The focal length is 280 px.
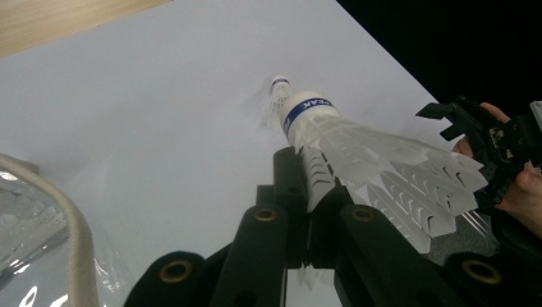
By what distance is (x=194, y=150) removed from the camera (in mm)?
337

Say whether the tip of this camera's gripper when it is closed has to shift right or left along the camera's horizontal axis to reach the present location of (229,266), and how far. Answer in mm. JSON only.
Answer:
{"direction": "left", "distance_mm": 18}

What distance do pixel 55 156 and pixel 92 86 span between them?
0.09 metres

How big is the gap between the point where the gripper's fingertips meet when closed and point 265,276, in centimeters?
6.5

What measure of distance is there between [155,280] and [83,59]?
369 mm

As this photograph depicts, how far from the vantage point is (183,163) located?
1.071 feet

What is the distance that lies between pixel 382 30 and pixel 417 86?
0.14m

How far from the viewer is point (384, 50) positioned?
52.6cm

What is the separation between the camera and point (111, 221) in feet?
0.92

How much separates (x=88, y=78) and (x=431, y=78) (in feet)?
1.95

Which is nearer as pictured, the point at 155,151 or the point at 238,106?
the point at 155,151

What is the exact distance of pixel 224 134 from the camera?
35.7 centimetres

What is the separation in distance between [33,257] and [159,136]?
6.36 inches

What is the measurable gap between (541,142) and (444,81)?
0.31 metres

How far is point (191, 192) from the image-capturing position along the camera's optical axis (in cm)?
31.7

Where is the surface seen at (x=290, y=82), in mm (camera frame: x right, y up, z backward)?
(30, 109, -425)

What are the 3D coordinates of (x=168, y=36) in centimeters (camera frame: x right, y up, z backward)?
(-14.3, 16.2, -38.1)

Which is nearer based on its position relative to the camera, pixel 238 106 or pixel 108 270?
pixel 108 270

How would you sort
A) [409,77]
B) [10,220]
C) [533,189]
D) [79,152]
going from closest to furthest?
1. [10,220]
2. [79,152]
3. [533,189]
4. [409,77]

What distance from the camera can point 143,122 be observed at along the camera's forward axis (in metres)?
0.33

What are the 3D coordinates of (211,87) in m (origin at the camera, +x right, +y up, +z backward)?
(-0.081, 0.089, -0.376)

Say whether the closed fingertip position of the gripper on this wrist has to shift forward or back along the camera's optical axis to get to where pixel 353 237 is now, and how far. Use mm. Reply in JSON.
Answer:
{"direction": "back", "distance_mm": 51}

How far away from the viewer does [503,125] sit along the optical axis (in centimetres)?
34.3

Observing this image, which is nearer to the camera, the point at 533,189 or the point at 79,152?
the point at 79,152

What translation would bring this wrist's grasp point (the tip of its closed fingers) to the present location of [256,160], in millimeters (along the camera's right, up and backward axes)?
(-29, -2, -245)

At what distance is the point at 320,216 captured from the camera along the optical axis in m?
0.08

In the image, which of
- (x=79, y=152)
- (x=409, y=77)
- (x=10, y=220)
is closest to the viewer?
(x=10, y=220)
